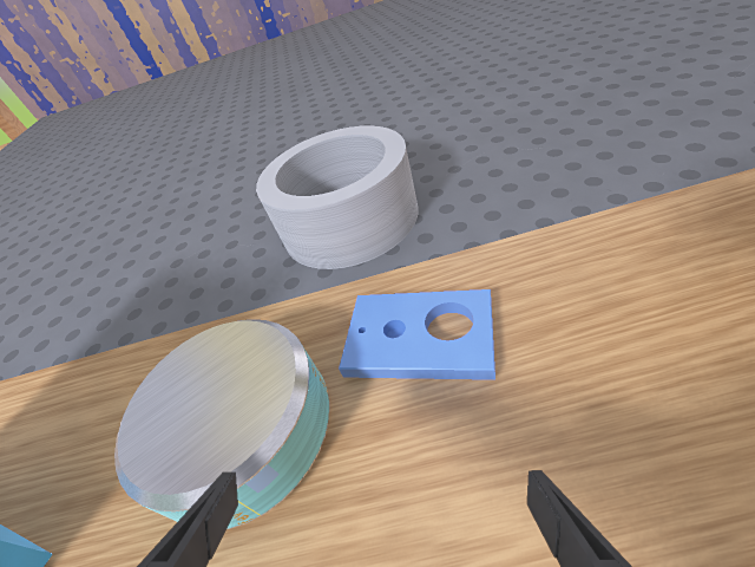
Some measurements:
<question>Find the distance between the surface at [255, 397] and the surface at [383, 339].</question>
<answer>About 0.067 meters</answer>
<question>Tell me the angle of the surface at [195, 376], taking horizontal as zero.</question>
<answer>About 0°</answer>
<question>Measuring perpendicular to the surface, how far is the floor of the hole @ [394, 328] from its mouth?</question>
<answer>About 0.007 meters</answer>
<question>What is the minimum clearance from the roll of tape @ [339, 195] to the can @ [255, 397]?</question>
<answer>About 0.068 meters</answer>
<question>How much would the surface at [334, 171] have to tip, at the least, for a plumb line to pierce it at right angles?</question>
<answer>About 90°</answer>
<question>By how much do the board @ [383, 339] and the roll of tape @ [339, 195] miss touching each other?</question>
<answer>About 0.036 meters</answer>
